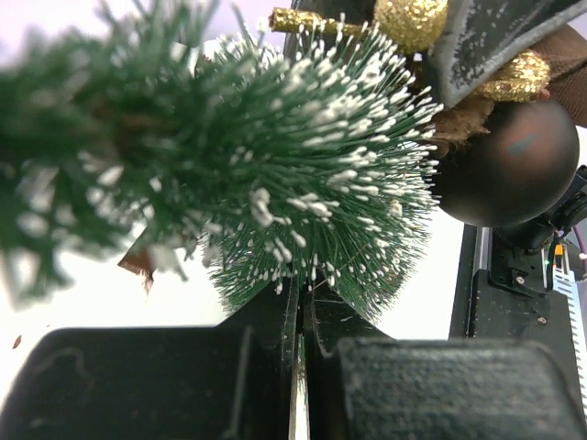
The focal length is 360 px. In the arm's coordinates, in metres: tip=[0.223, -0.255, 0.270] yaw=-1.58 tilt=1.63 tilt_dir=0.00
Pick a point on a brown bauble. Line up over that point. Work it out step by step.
Brown bauble: pixel (512, 171)
Spot straight below the gripper: (279, 425)
Gap right in the picture ~ 0.067 m
Gap up in the picture ~ 0.007 m
Picture right, in the arm's axes = (cos(yaw), sin(yaw)) = (cos(-1.58), sin(-1.58)) = (-0.009, -1.000)
Picture up, in the arm's axes = (-sin(yaw), cos(yaw)) = (1.000, -0.009)
Move = gap right * picture right + gap up * picture up = 0.067 * (-0.009, -1.000) + 0.007 * (1.000, -0.009) = (0.006, -0.067) m
Goal = tip + move = (0.223, -0.255) + (0.006, -0.067) = (0.229, -0.322) m
Length of the move = sqrt(0.006**2 + (-0.067)**2) = 0.067 m
Lined up before moving (within 0.02 m)? 0.067 >= 0.02, so no
